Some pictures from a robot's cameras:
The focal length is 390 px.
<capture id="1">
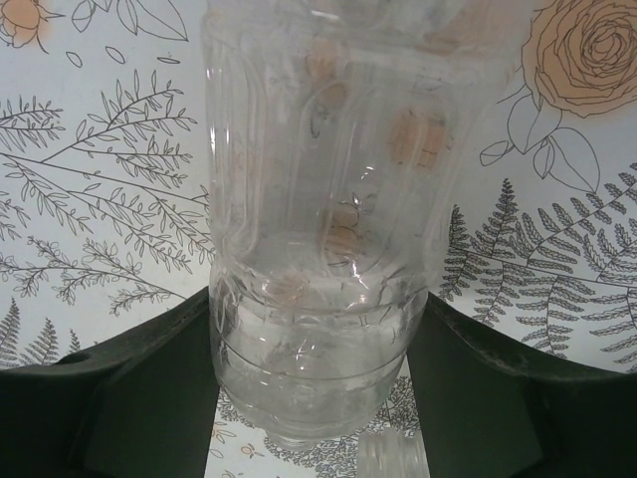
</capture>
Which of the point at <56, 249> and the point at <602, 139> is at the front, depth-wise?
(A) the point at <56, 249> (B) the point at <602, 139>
(B)
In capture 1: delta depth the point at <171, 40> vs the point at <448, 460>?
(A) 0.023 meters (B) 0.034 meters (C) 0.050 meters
(B)
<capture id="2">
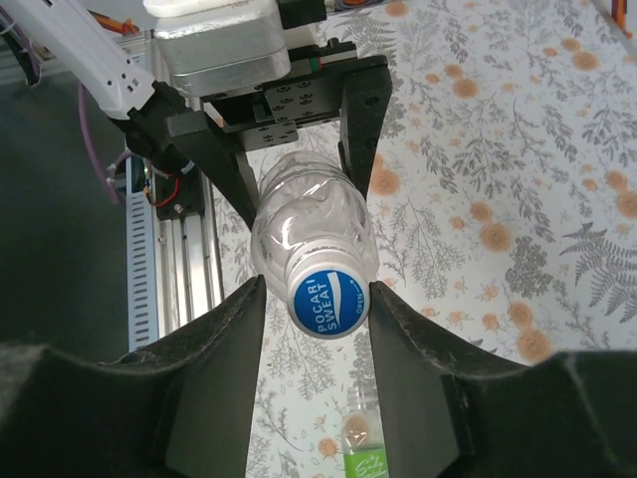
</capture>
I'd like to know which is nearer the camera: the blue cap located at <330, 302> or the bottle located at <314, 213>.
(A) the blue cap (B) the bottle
(A)
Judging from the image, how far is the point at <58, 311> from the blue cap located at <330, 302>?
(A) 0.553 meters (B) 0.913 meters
(A)
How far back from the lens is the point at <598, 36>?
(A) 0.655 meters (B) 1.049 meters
(A)
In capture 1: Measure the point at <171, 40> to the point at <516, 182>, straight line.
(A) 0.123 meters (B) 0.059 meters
(A)
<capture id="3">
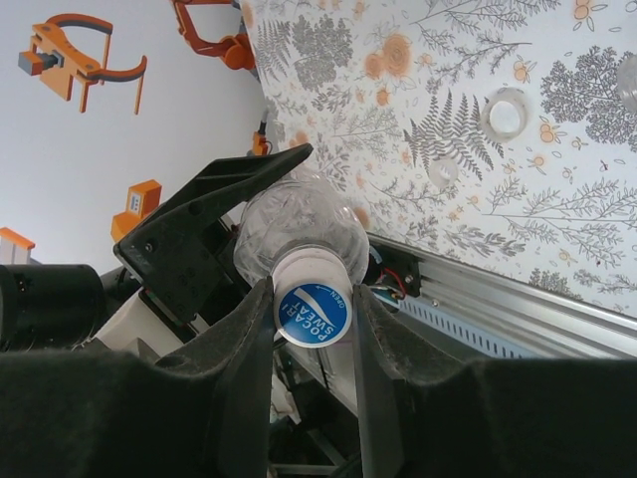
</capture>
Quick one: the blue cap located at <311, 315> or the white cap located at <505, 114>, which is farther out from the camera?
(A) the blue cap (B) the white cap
(B)
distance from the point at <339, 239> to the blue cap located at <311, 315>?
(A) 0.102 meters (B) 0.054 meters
(B)
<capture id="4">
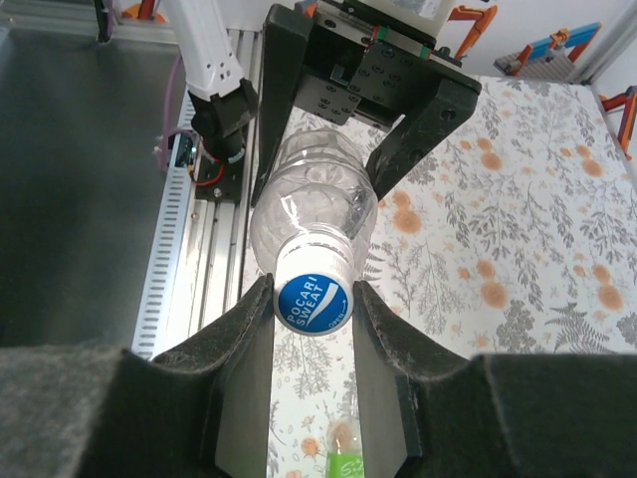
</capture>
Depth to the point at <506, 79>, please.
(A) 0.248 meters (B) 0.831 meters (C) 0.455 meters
(B)
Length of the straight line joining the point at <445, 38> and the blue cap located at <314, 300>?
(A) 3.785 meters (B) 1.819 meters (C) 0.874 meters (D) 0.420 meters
(C)
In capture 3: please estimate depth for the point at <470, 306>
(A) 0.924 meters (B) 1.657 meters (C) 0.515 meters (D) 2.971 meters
(C)
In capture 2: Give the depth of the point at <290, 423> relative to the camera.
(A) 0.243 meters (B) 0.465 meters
(B)
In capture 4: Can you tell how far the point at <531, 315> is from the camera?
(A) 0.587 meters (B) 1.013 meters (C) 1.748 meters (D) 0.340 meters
(A)
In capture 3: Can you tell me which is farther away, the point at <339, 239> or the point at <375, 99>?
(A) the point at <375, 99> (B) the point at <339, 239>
(A)
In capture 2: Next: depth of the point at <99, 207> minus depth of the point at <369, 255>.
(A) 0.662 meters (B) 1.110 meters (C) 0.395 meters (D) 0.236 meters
(C)
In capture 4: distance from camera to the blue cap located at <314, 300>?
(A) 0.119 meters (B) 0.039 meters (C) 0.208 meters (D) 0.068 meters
(A)
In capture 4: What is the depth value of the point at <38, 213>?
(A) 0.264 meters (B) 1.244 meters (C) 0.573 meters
(C)
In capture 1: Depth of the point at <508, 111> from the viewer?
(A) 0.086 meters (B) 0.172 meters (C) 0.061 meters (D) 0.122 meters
(D)
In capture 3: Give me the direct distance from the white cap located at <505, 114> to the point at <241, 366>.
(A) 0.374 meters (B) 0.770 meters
(A)
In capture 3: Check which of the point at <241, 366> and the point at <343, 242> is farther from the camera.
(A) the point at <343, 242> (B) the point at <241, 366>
(A)
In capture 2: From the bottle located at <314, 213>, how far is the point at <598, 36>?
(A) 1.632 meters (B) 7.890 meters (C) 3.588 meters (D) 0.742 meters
(D)
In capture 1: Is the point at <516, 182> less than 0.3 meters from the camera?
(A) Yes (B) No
(A)
